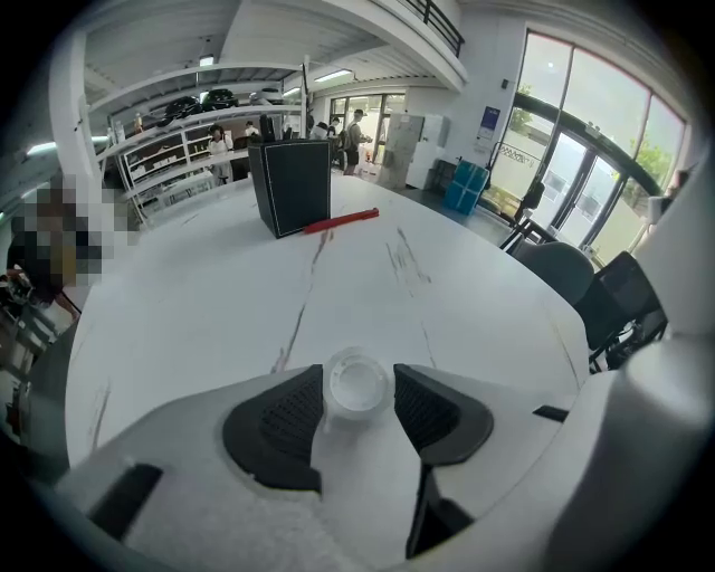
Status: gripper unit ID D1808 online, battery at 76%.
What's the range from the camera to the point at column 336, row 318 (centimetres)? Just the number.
14.3
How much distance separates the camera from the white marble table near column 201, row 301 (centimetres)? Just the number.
13.4
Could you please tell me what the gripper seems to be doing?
It seems to be gripping or about to grip a small round white object.
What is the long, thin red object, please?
It looks like a red pen or marker.
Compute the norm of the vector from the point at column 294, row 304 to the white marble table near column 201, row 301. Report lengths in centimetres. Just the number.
10.0
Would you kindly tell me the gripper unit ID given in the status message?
The gripper unit ID is D1808.
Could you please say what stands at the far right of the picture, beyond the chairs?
Large windows and glass doors.
